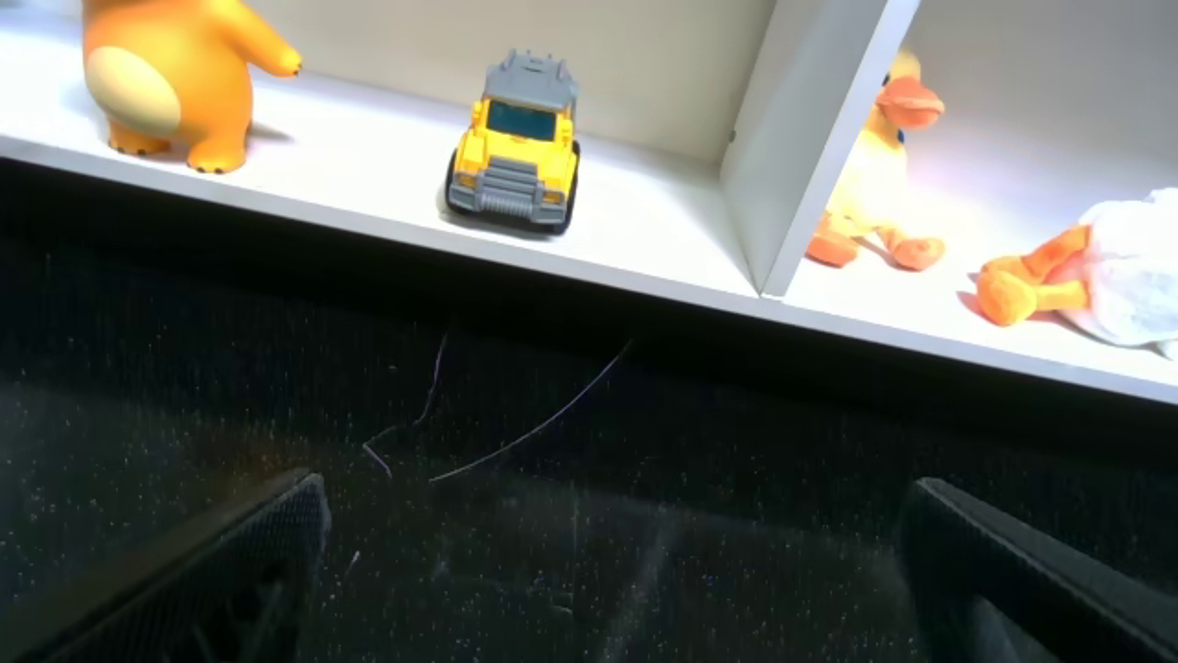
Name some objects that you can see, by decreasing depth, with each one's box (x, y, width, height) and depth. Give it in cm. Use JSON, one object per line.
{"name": "yellow plush duck", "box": [806, 50, 138, 221], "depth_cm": 34.8}
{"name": "white plush toy", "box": [977, 188, 201, 173], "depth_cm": 31.6}
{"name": "yellow toy truck", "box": [445, 50, 135, 186], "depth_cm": 27.4}
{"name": "orange dinosaur toy", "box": [83, 0, 219, 173], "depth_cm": 25.1}

